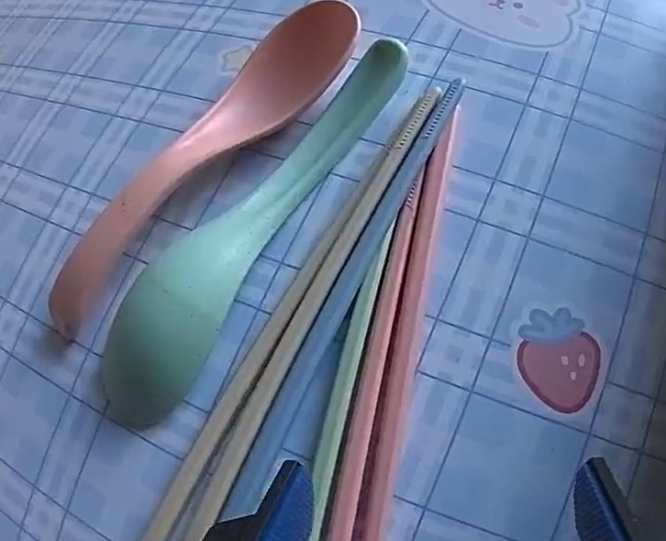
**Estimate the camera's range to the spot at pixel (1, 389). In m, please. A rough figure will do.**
0.18 metres.

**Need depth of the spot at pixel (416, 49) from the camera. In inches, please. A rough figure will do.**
8 inches.

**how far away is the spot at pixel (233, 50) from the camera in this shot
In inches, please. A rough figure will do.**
9 inches.

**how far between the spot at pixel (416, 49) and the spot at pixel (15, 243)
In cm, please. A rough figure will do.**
18 centimetres.

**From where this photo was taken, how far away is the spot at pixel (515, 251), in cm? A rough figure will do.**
16 centimetres.

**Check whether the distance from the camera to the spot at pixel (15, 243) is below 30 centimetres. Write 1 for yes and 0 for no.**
1

